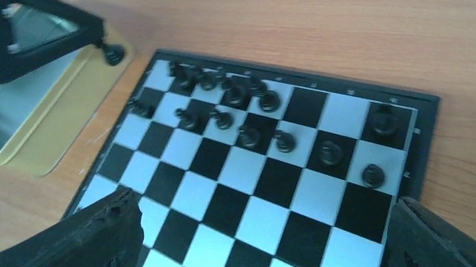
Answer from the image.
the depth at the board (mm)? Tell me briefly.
The board sits about 234 mm away.
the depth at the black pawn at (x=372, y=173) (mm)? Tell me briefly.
The black pawn at (x=372, y=173) sits about 214 mm away.
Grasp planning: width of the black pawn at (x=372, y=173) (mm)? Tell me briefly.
Just about 14 mm.
